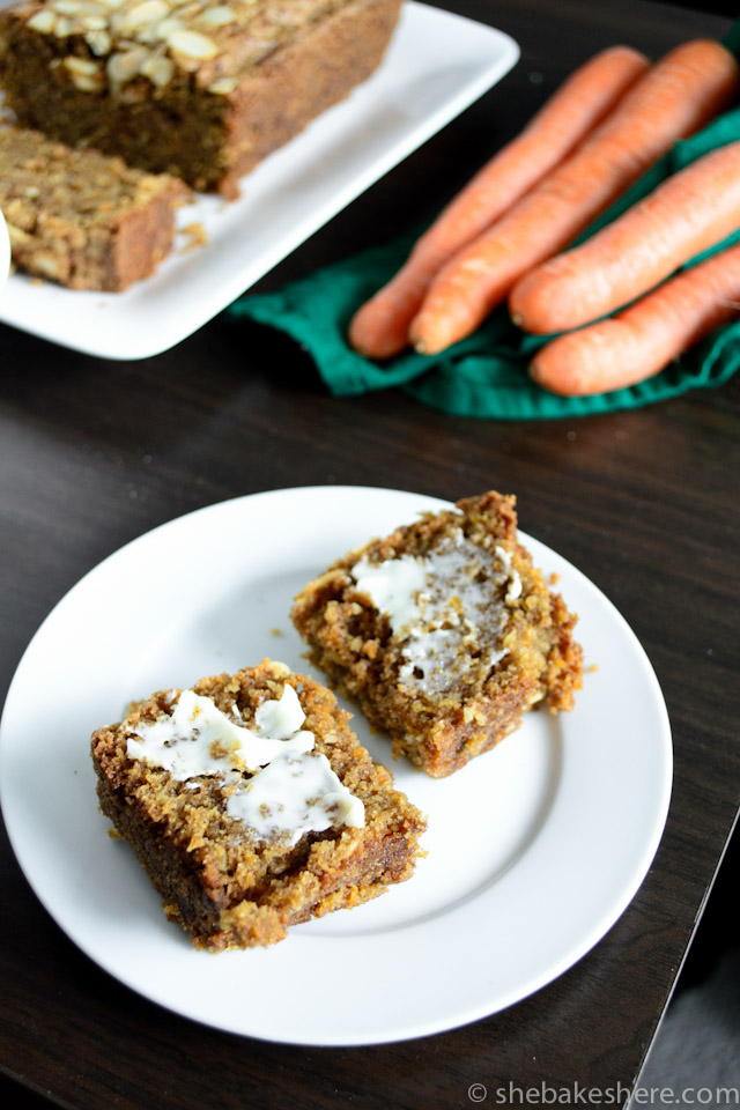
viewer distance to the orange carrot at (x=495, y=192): 557 millimetres
